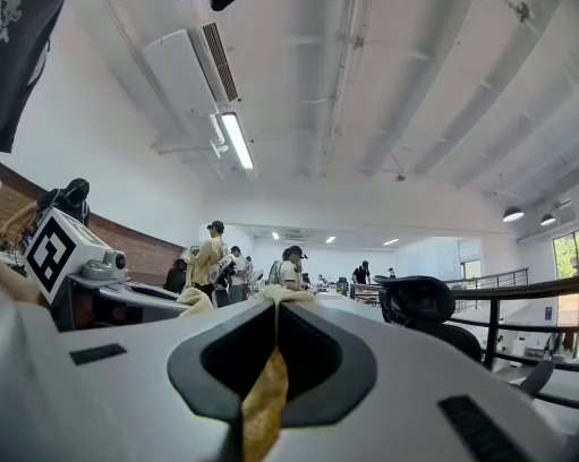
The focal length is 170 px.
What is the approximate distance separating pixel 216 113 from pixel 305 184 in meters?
2.734

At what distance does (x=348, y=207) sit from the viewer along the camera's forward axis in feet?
13.225

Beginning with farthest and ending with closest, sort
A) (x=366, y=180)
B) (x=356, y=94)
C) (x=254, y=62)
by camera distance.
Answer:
(x=366, y=180) > (x=356, y=94) > (x=254, y=62)

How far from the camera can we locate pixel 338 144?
311.3 centimetres

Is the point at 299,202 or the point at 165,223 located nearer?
the point at 165,223

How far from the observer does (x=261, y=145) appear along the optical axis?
306.7 cm

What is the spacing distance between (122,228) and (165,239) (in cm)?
95.4

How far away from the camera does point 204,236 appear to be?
13.143ft

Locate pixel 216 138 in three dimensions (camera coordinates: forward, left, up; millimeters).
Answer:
(2072, 1016, 1288)

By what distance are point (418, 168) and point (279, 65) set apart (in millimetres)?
3996

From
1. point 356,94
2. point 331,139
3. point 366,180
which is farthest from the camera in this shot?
point 366,180

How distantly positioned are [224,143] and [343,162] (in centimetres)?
266.2

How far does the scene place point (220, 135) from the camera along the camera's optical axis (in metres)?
2.040

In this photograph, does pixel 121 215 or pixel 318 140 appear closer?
pixel 121 215

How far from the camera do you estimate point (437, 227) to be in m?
3.793

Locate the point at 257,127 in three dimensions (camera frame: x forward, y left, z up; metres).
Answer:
(2.633, 0.546, 1.806)

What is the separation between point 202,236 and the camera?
4.008 meters

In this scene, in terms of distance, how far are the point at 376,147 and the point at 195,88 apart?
3.406 meters

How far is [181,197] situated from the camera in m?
3.306

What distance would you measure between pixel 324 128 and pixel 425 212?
349.3 cm

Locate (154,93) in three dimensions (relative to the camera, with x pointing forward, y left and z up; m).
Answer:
(1.613, 1.976, 1.986)

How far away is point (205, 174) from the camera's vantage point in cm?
382.7

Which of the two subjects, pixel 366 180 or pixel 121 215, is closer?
pixel 121 215
